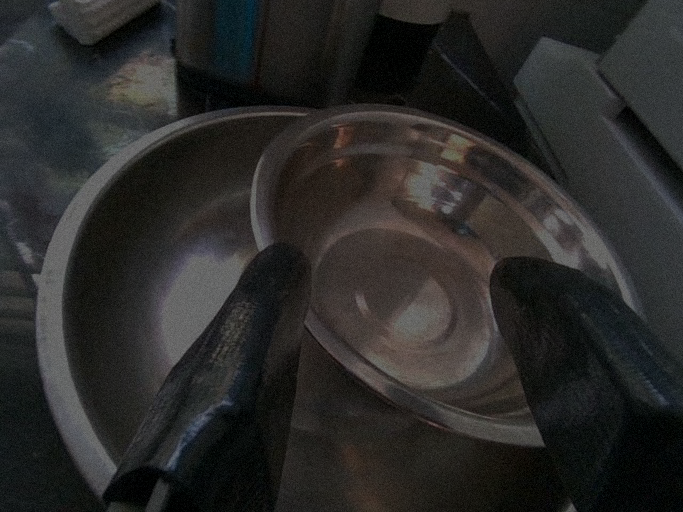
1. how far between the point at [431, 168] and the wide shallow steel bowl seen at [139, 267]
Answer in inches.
~5.0 inches
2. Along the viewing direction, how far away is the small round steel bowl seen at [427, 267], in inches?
~7.6 inches
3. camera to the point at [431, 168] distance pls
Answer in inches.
~7.7 inches
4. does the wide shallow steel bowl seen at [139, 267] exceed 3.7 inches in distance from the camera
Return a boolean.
True
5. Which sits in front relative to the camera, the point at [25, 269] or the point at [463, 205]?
The point at [25, 269]
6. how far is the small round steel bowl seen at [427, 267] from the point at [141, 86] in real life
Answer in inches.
~7.4 inches
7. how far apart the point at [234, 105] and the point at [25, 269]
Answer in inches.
~5.6 inches
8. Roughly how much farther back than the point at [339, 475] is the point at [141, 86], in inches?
~4.2 inches
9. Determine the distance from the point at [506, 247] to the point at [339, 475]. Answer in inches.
~4.7 inches
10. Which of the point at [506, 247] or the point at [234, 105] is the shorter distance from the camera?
The point at [506, 247]
